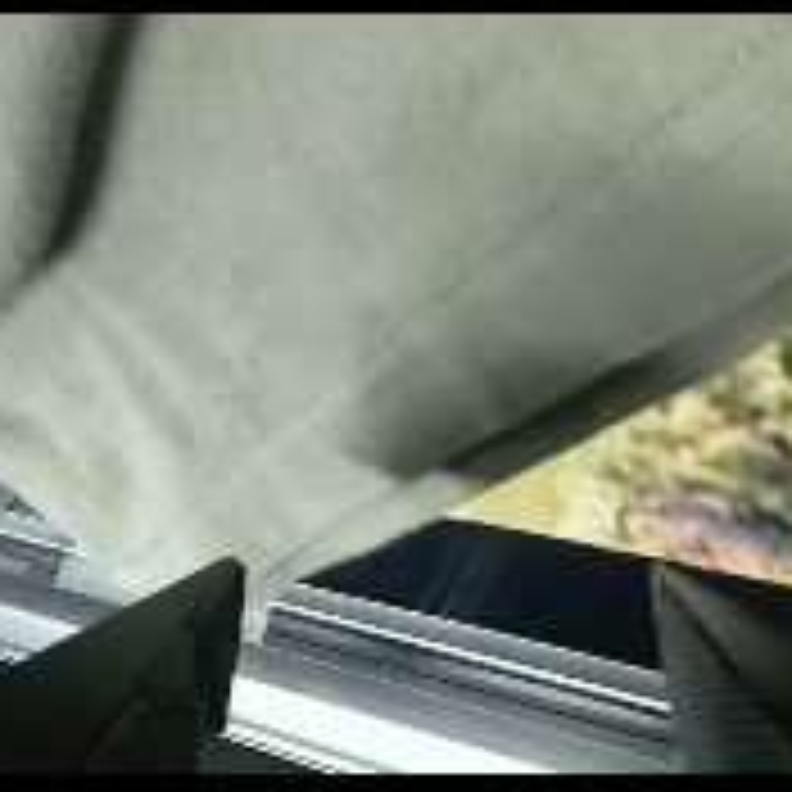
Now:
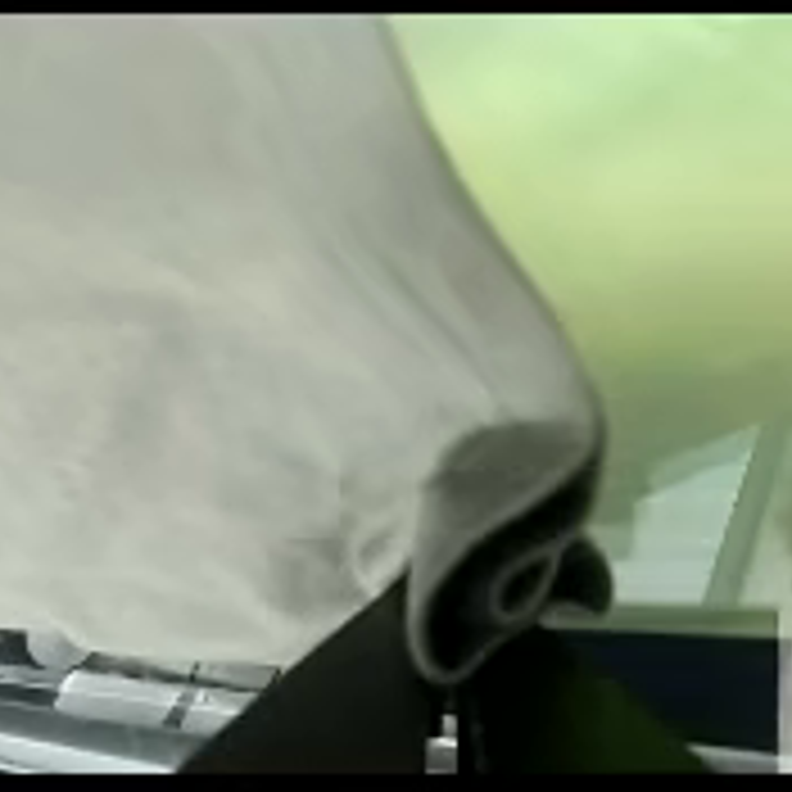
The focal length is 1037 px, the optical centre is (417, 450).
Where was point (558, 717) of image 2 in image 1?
on the gripper
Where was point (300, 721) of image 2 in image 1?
on the gripper
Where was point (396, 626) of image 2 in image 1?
on the gripper
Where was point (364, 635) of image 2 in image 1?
on the gripper
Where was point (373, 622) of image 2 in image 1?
on the gripper
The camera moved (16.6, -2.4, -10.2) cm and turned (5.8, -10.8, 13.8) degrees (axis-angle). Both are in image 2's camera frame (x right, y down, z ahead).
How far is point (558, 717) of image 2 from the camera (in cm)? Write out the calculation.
Same point in image 1: it moves with the camera, so can't triangulate
Depth by eye ~ 11.0 cm
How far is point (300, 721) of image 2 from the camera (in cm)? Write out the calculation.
Same point in image 1: it moves with the camera, so can't triangulate
Depth by eye ~ 10.7 cm
